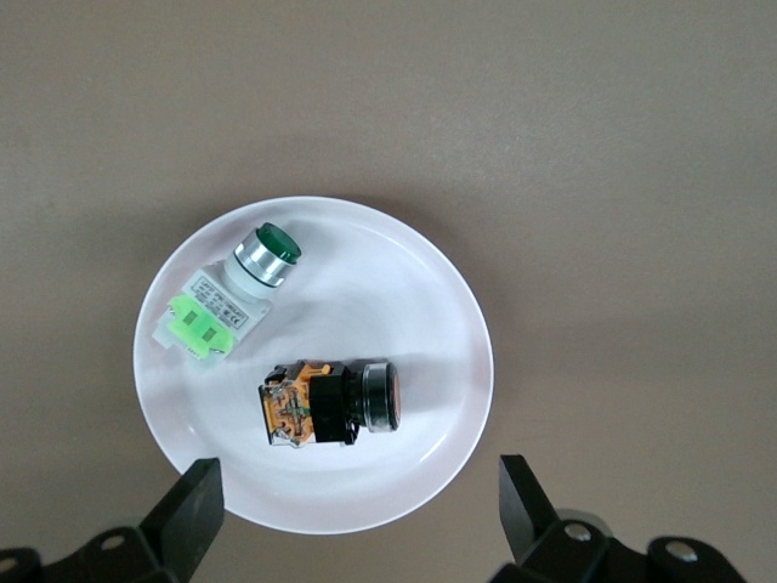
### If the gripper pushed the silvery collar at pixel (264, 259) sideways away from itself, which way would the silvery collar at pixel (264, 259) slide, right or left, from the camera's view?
Left

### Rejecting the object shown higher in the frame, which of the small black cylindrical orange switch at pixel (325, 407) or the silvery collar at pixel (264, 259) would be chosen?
The small black cylindrical orange switch

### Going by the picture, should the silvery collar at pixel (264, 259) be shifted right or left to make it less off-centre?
Right

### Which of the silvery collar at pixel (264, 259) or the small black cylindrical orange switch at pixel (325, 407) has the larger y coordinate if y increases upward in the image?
The silvery collar

